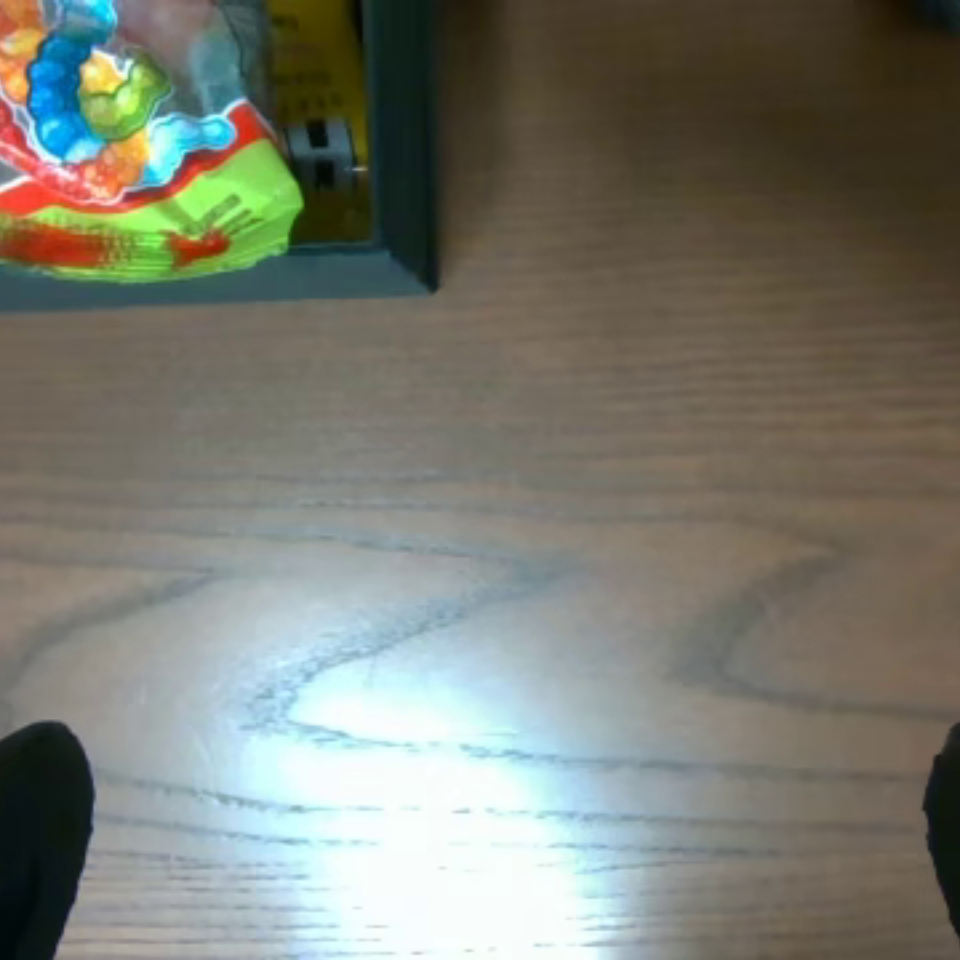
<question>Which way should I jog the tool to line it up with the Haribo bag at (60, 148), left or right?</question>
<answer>Left.</answer>
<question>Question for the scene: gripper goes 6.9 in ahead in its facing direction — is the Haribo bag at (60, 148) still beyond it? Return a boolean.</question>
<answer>False</answer>
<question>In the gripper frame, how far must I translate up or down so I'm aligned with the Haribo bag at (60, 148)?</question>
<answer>2.4 in up.</answer>
